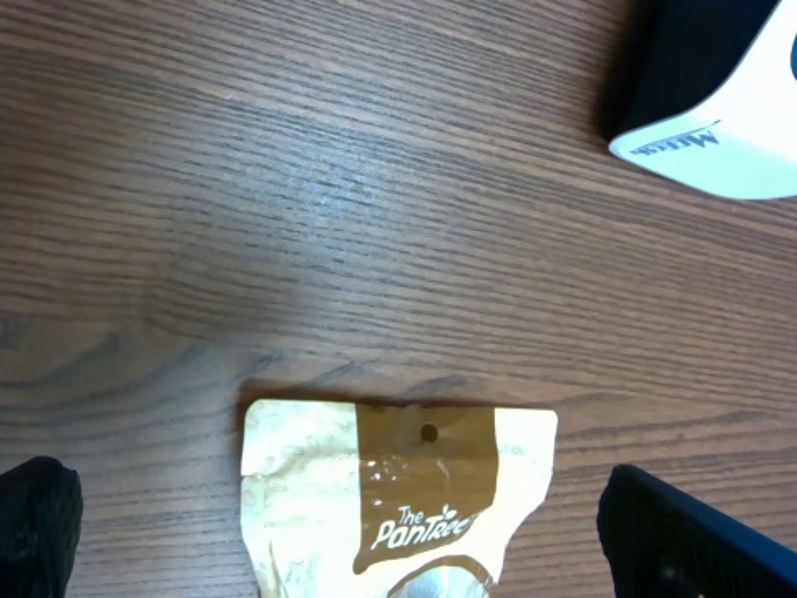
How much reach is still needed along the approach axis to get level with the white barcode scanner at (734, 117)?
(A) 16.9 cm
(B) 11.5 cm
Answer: (B)
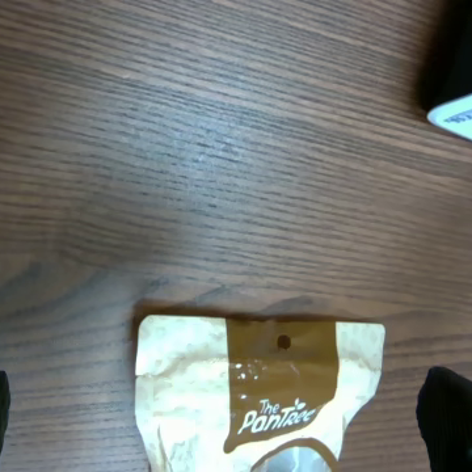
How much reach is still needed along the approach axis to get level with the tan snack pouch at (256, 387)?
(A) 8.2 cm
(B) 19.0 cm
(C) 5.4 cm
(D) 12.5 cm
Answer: (A)
